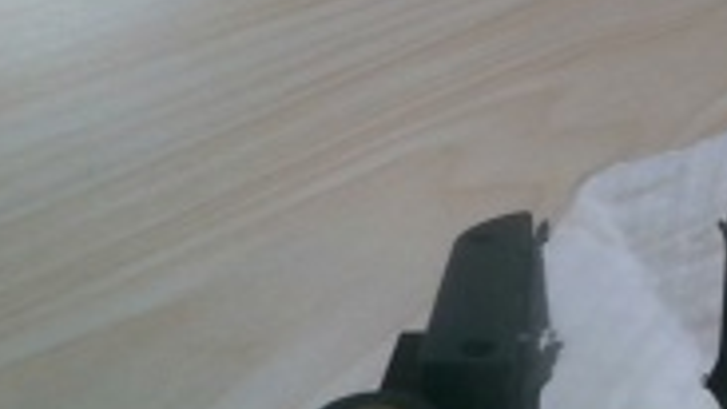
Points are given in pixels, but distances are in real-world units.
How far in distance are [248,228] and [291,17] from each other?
7.0 cm

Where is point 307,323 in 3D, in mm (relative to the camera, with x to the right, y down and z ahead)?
(-11, 25, 185)

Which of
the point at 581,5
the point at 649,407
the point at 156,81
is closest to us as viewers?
the point at 649,407

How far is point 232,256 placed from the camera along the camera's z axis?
193 millimetres

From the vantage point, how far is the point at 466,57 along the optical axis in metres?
0.24

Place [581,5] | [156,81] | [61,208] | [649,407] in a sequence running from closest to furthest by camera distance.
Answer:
[649,407] < [61,208] < [156,81] < [581,5]

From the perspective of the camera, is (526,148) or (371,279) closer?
(371,279)

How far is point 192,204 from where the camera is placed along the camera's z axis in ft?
0.66

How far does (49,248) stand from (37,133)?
0.03m

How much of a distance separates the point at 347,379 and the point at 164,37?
10.3 centimetres

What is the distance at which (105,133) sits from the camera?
0.21 m

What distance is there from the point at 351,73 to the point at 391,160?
30mm

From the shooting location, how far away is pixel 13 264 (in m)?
0.19

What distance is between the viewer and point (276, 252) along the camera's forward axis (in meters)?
0.20

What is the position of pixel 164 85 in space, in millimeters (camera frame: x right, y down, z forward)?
(-45, -28, 220)

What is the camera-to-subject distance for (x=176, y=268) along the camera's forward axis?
0.19m

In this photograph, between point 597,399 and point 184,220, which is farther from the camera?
point 184,220

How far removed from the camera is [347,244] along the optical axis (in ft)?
0.65

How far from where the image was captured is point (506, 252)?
9.8cm

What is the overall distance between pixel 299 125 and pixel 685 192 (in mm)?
99

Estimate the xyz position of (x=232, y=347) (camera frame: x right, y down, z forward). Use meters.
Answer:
(-0.025, 0.029, 0.180)

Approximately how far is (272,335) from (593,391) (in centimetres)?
6.8

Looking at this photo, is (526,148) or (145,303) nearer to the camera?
(145,303)
